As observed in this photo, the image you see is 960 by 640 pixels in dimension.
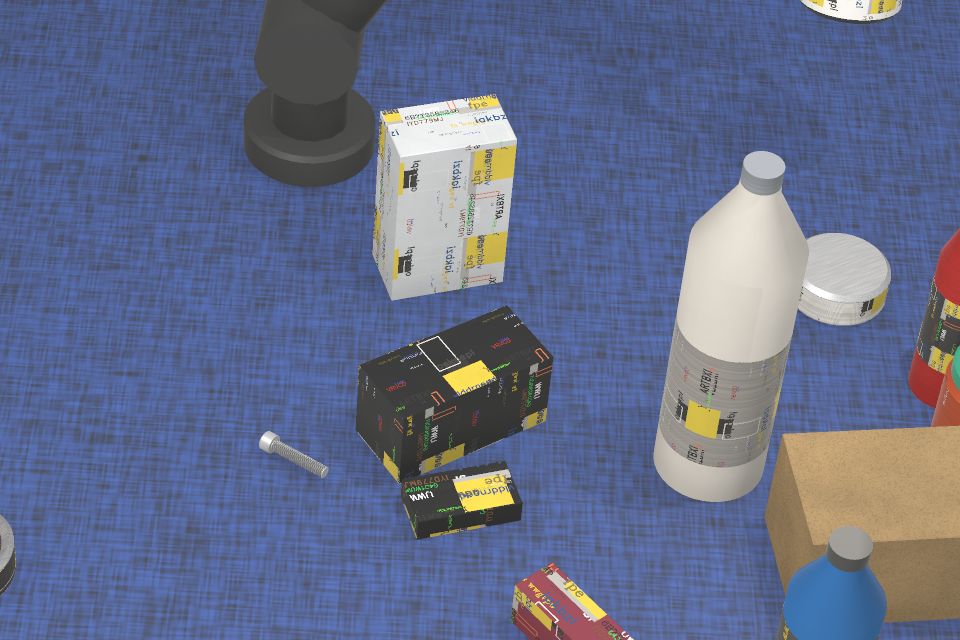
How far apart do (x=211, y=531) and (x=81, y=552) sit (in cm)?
9.9

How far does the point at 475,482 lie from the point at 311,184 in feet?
1.24

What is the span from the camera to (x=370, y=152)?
2.33 m

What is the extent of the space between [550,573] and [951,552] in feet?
0.97

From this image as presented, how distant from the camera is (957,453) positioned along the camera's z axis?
200.3cm

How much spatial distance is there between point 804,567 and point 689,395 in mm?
212

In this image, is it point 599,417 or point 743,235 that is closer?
point 743,235

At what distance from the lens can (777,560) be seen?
80.17 inches

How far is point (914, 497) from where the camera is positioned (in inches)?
77.46

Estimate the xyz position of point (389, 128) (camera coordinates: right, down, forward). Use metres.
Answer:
(-0.072, -0.153, 2.129)

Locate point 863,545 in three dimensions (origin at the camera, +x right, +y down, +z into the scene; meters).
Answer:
(0.259, 0.152, 1.802)

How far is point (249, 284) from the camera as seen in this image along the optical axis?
222.0 cm

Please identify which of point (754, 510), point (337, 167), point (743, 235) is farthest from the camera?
point (337, 167)

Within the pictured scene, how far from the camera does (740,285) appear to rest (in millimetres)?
1919

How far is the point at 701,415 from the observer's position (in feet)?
6.62

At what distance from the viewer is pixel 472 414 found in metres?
2.07

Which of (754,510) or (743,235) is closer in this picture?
(743,235)
